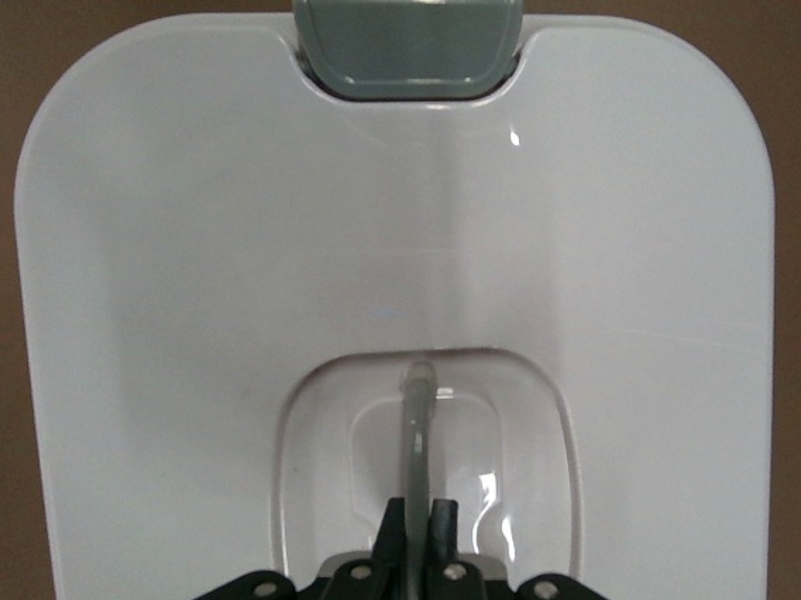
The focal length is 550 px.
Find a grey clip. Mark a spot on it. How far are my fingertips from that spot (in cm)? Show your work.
Where the fingertips would meet: pixel (421, 550), depth ~ 16.4 cm
Grey clip: pixel (374, 50), depth ~ 14.7 cm
Ahead = object depth - fingertip depth = 14.7 - 16.4 = -1.7 cm
Right of the fingertips ~ -1.2 cm
Down from the fingertips ~ -14.2 cm
Distance = sqrt(ahead**2 + right**2 + down**2) = sqrt((-1.7)**2 + (-1.2)**2 + (-14.2)**2) = 14.4 cm
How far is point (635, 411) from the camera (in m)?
0.18
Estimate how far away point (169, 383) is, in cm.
17.1
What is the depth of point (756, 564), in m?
0.19
